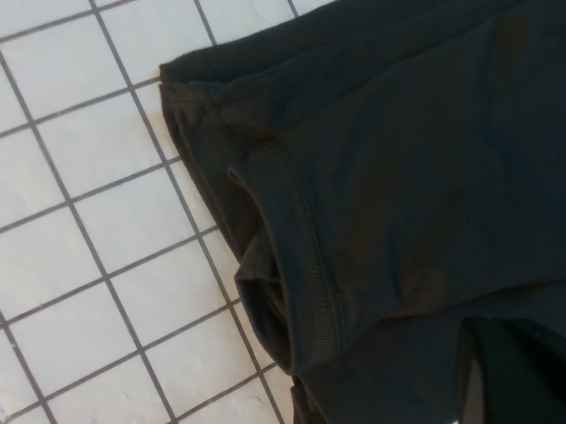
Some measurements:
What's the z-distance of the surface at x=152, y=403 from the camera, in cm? 25.9 centimeters
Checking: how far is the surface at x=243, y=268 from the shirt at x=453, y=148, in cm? 12.0 centimeters
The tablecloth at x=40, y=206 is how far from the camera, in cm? 24.4 centimeters
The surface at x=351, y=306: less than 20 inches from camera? yes
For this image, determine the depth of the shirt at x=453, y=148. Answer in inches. 10.4 inches
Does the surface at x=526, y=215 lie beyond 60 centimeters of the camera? no
